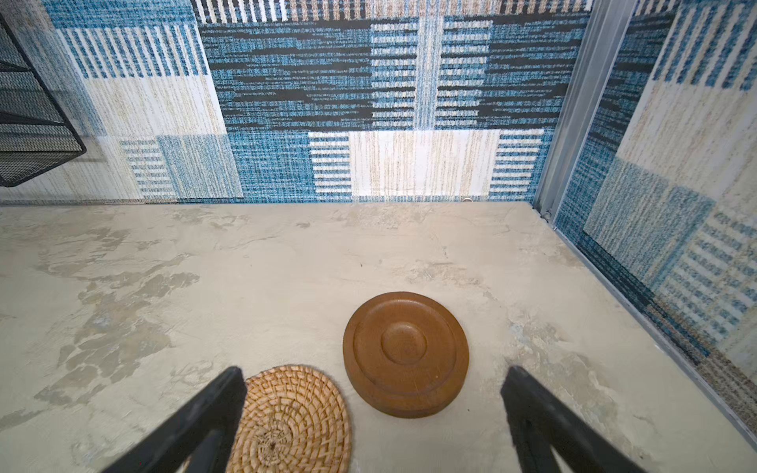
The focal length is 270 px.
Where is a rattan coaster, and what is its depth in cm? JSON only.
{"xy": [293, 434], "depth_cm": 18.6}
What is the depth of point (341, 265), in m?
0.33
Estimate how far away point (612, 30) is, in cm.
35.1
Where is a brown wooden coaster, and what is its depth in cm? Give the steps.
Position in the image: (406, 343)
Edges: (405, 292), (405, 417)
Size in pixels = 417 - 292 = 125 px
Physical size ≈ 10.9 cm
Depth = focal length × physical size / size in pixels = 270 × 10.9 / 125 = 23.5 cm
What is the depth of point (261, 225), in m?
0.41
